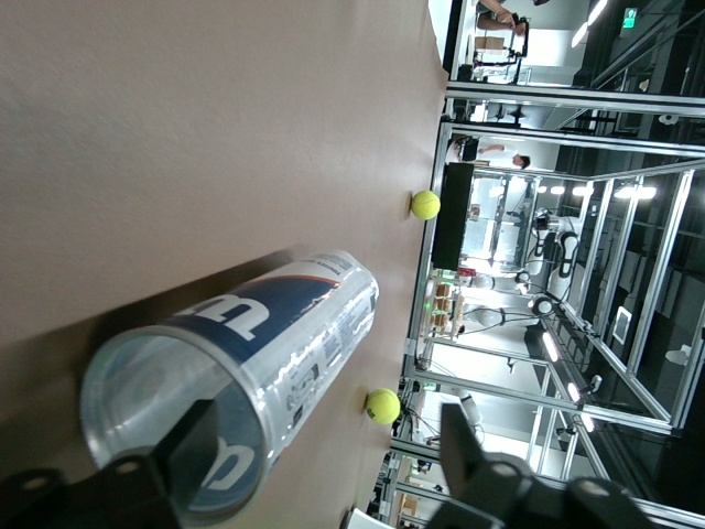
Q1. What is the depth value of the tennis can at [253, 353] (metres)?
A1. Close to 0.16 metres.

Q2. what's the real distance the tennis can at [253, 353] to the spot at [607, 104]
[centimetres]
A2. Estimated: 129 centimetres.

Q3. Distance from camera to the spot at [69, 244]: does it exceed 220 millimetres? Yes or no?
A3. No.

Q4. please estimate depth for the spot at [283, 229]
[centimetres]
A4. 31 centimetres, roughly.

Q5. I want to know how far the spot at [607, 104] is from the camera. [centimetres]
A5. Close to 113 centimetres.

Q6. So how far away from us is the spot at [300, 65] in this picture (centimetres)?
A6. Roughly 29 centimetres from the viewpoint.

